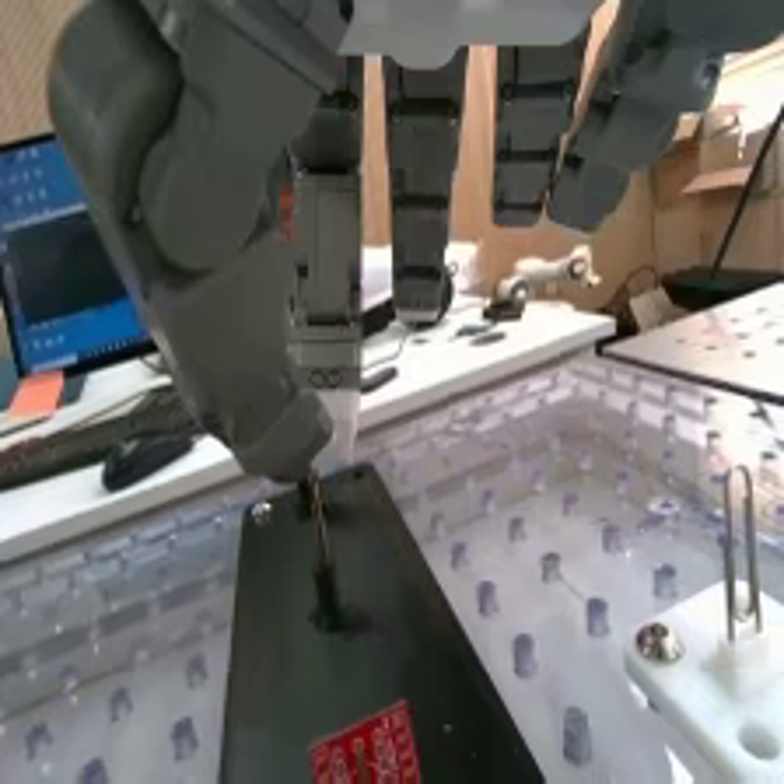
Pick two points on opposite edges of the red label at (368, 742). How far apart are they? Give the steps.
Real size ≈ 1.8 cm
Opposite edges: (316, 742), (414, 742)
Apparent size = 414 - 316 = 98 px
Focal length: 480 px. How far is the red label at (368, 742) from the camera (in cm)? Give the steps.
Depth = focal length * real size / apparent size = 480 * 1.8 / 98 = 8.8 cm
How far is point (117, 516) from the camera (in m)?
0.536
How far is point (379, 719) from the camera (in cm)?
9.0
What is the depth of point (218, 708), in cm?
14.7
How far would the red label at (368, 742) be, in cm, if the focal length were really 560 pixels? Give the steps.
Depth = focal length * real size / apparent size = 560 * 1.8 / 98 = 10.3 cm
